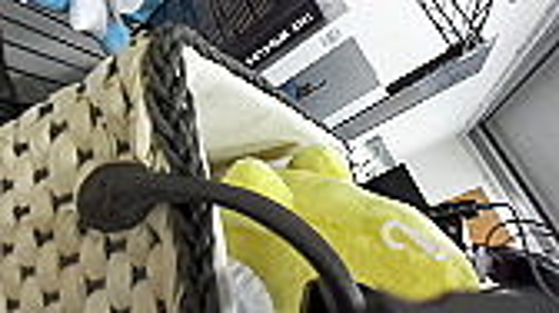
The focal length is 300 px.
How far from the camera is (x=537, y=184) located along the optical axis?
10.343ft

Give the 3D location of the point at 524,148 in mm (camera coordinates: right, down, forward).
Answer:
(2579, -173, 3073)

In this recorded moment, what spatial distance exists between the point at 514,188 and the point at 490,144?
0.549 meters

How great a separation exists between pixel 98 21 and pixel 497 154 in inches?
165.94

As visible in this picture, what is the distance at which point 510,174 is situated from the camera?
338.0cm

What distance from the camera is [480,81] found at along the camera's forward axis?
207.7 cm

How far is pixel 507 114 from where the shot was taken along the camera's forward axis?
10.013ft

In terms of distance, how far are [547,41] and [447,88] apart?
0.544 m

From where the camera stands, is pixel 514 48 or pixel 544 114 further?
pixel 544 114

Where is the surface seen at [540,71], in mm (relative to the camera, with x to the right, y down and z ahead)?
(2059, -724, 2299)

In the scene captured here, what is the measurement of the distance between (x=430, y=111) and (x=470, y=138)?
1732mm

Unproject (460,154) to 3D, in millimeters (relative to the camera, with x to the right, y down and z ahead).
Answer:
(2256, -122, 3616)

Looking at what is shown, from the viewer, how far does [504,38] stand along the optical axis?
1.528m

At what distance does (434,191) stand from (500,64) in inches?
79.99

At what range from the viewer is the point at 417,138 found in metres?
3.070

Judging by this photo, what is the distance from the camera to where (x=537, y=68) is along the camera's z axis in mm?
2245

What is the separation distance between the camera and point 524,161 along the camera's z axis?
3.202 metres

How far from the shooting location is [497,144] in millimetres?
3530

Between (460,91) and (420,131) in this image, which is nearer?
(460,91)

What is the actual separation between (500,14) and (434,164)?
2.643m
